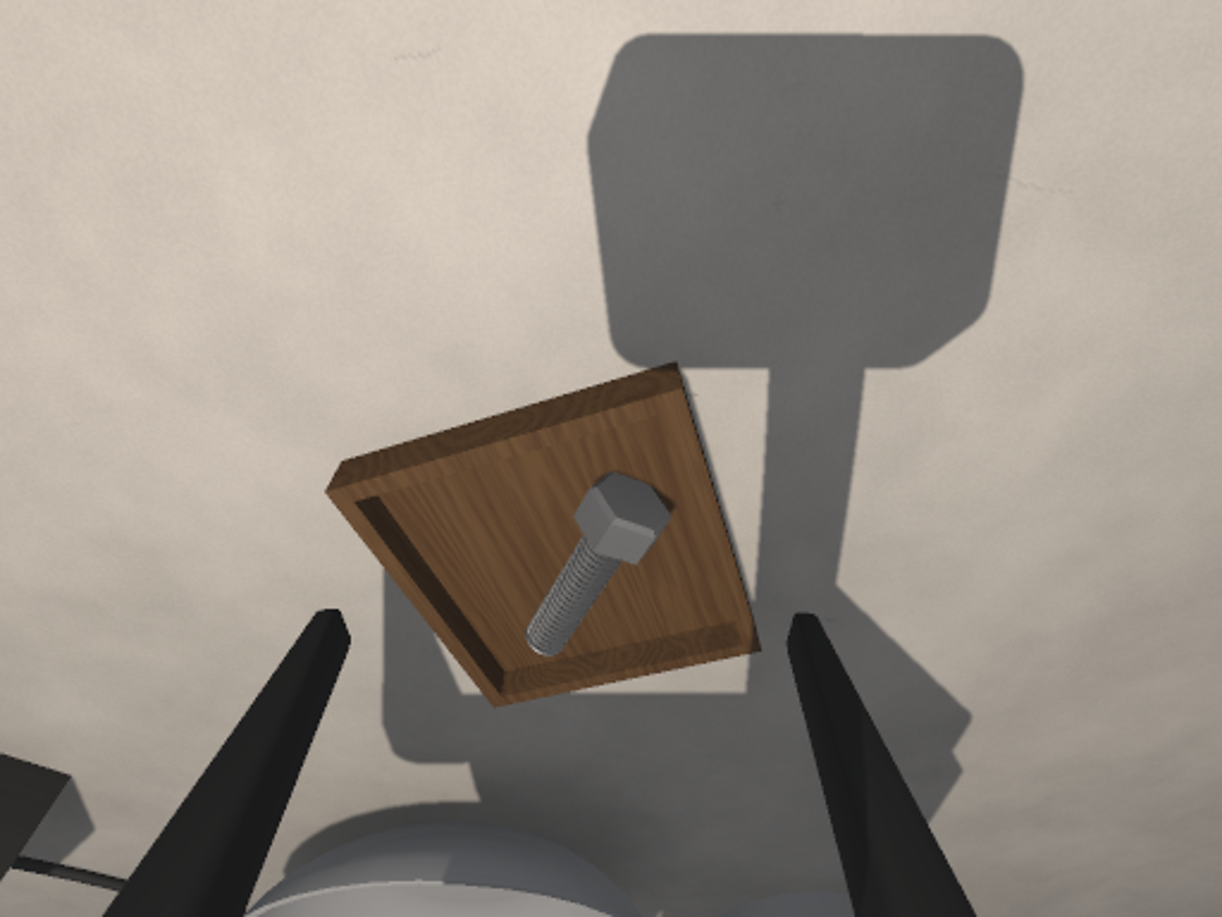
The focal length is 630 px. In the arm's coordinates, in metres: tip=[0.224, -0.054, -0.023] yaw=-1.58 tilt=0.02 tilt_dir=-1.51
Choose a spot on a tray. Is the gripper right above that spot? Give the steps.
Tray: at (526, 533)
Where the gripper would land: (571, 538)
Offset right in the image ≈ -0.012 m
Offset up in the image ≈ 0.002 m
Image right, in the arm's axes = (cos(yaw), sin(yaw)) = (cos(-1.58), sin(-1.58)) = (-0.009, -1.000)
Image up, in the arm's axes = (-sin(yaw), cos(yaw)) = (1.000, -0.009)
Move = offset right × image right + offset up × image up = -0.012 × (-0.009, -1.000) + 0.002 × (1.000, -0.009) = (0.002, 0.012) m
Target = tip + move = (0.224, -0.054) + (0.002, 0.012) = (0.226, -0.042) m
Length of the move = √(0.002² + 0.012²) = 0.012 m
Lined up (within 0.02 m)? 0.012 < 0.02, so yes
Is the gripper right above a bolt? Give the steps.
Bolt: at (612, 531)
Where the gripper would land: (571, 538)
Offset right in the image ≈ 0.011 m
Offset up in the image ≈ 0.020 m
Image right, in the arm's axes = (cos(yaw), sin(yaw)) = (cos(-1.58), sin(-1.58)) = (-0.009, -1.000)
Image up, in the arm's axes = (-sin(yaw), cos(yaw)) = (1.000, -0.009)
Move = offset right × image right + offset up × image up = 0.011 × (-0.009, -1.000) + 0.020 × (1.000, -0.009) = (0.020, -0.011) m
Target = tip + move = (0.224, -0.054) + (0.020, -0.011) = (0.244, -0.065) m
Length of the move = √(0.020² + (-0.011)²) = 0.023 m
Lined up (within 0.02 m)? 0.023 ≥ 0.02, so no
